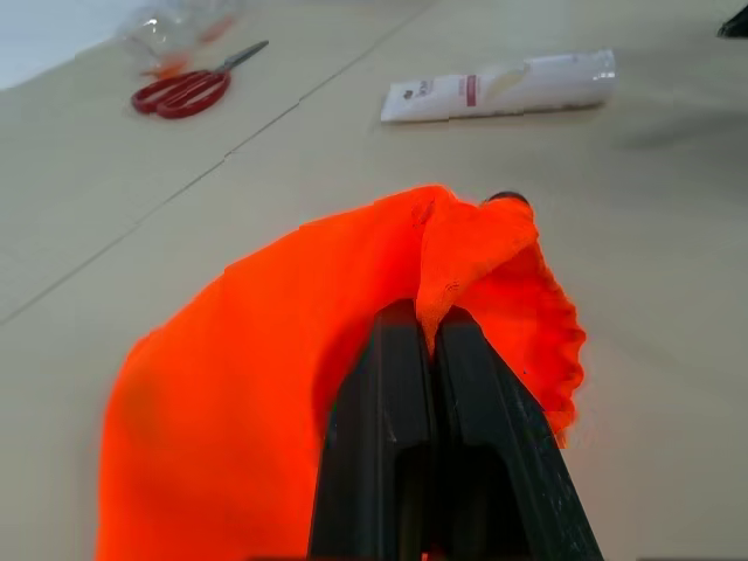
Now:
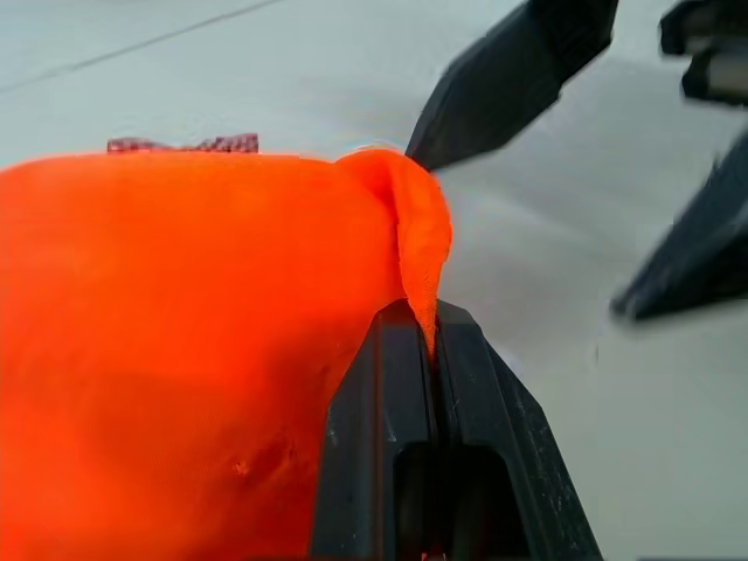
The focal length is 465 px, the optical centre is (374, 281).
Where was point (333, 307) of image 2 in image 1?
hidden
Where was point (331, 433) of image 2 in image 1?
on the gripper
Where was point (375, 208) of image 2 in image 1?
moved
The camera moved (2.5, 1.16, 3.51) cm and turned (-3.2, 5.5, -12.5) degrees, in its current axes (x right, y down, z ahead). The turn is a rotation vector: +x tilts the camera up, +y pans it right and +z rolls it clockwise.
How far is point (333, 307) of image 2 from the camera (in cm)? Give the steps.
Match in image 1: hidden, so can't triangulate
Depth by eye ≈ 10.0 cm
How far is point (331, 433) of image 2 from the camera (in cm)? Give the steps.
Match in image 1: it moves with the camera, so can't triangulate
Depth by eye ≈ 6.3 cm
